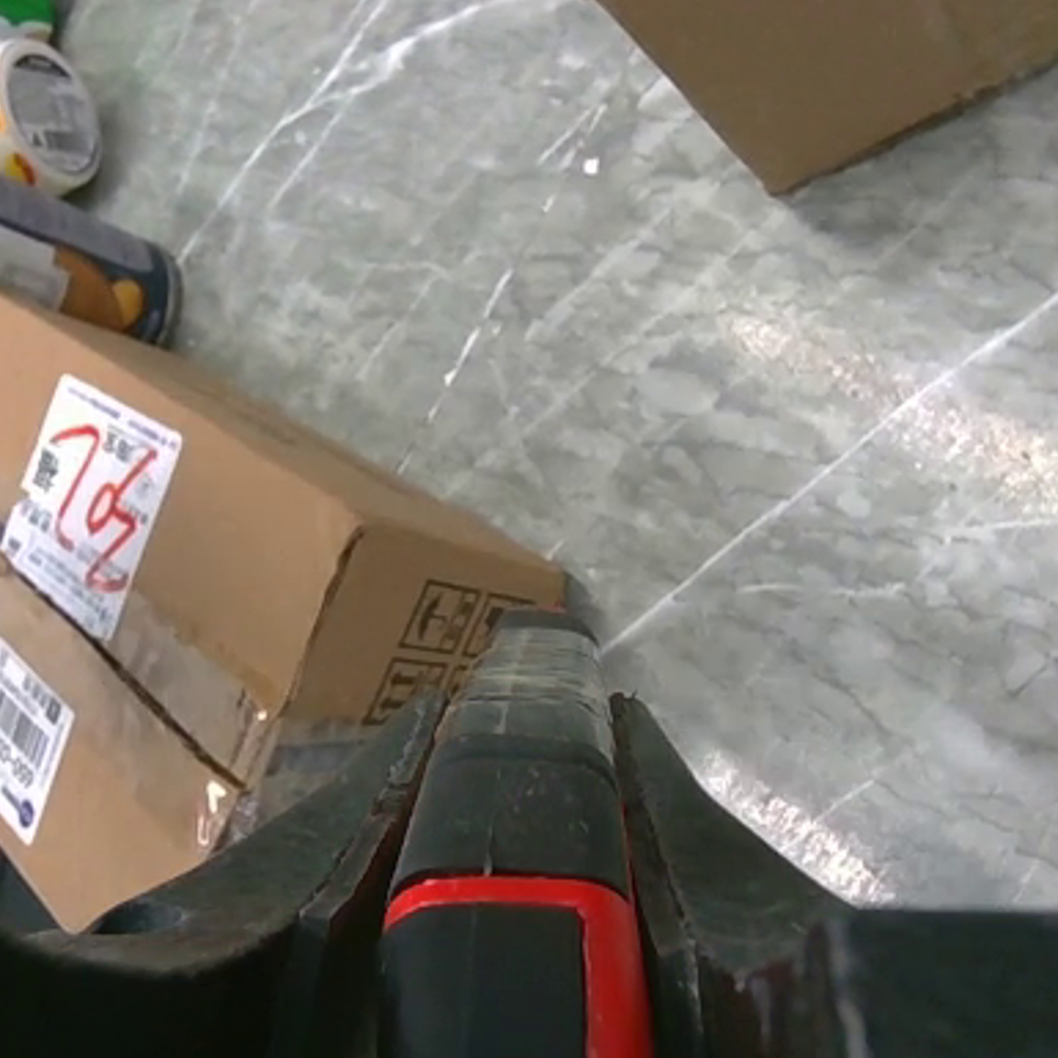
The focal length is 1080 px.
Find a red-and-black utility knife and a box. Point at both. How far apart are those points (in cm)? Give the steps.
Red-and-black utility knife: at (518, 1053), depth ≈ 6.9 cm
Box: at (125, 581), depth ≈ 30.9 cm
Offset in the image plane ≈ 12.7 cm
Depth offset = 30.9 − 6.9 = 24.0 cm
Distance = √(offset in the image plane² + depth offset²) = √(12.7² + 24.0²) = 27.2 cm
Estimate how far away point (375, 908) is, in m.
0.090
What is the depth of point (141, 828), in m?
0.285
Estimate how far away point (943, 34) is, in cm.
25.6
